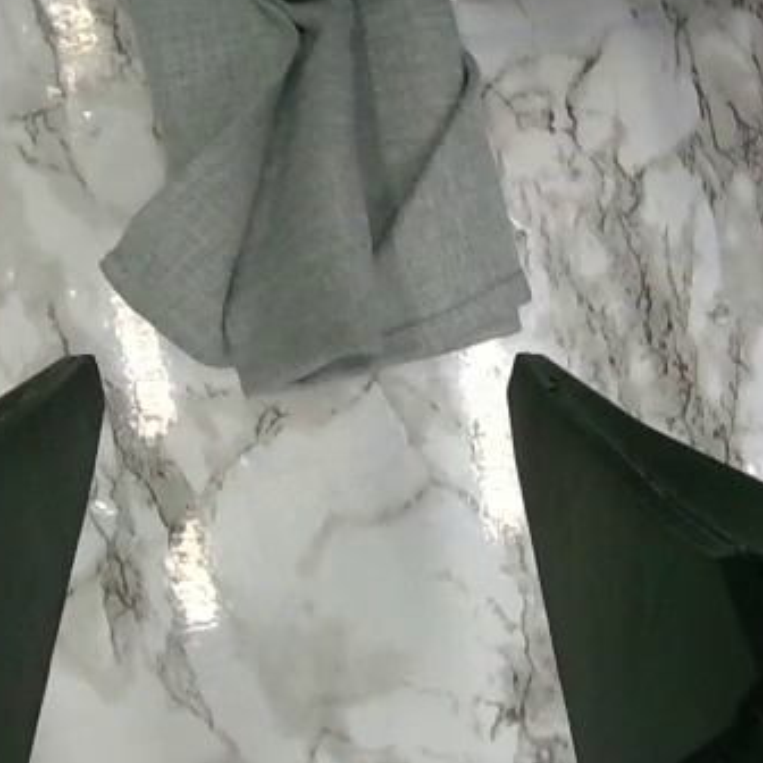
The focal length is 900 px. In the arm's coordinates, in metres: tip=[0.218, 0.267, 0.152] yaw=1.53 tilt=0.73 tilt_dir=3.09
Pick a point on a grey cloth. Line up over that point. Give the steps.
Grey cloth: at (323, 237)
Spot straight below the gripper: (310, 271)
Offset right in the image ≈ 0.005 m
Offset up in the image ≈ 0.010 m
Image right, in the arm's axes = (cos(yaw), sin(yaw)) = (cos(1.53), sin(1.53)) = (0.041, 0.999)
Image up, in the arm's axes = (-sin(yaw), cos(yaw)) = (-0.999, 0.041)
Move = offset right × image right + offset up × image up = 0.005 × (0.041, 0.999) + 0.010 × (-0.999, 0.041) = (-0.010, 0.005) m
Goal = tip + move = (0.218, 0.267) + (-0.010, 0.005) = (0.208, 0.272) m
Distance to move = √((-0.010)² + 0.005²) = 0.011 m
Lined up to begin with (within 0.02 m)? 0.011 < 0.02, so yes
